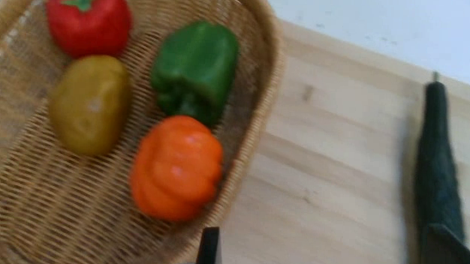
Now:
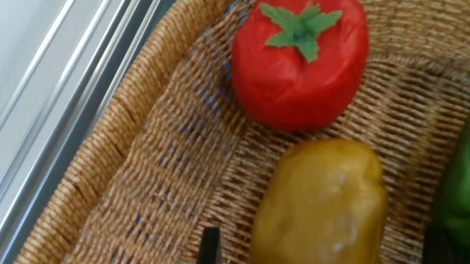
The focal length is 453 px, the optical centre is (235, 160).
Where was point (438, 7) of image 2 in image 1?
[180, 0]
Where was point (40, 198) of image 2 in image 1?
out of view
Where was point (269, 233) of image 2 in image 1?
[55, 97]
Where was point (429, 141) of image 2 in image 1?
hidden
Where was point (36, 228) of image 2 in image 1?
out of view
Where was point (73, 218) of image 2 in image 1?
out of view
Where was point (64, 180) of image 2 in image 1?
out of view
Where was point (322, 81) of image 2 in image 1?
[92, 23]
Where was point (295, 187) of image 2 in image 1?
[71, 74]
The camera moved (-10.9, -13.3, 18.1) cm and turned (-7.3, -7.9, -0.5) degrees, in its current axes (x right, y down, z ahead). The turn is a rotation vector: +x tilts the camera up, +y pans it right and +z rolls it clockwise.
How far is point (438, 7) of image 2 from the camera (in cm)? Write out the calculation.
In image 1: (180, 0)
Lens distortion: small
Corrected for the turn = (180, 0) rotated by (7.3, 7.9, 0.5) degrees = (243, -67)
Shift in x = 243 - 438 = -195 px
Pixels from centre = 243 - 235 = 8 px
Depth = (focal length * move right - pixels from centre * move ahead) / shift = (453 * (-10.9) - 8 * 18.1) / (-195) = (-4937.7 - 144.8) / (-195) = -5082.5 / (-195) = 26.1 cm
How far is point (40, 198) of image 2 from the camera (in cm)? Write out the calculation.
In image 1: out of view, so can't triangulate
Depth by eye ~ 33.3 cm
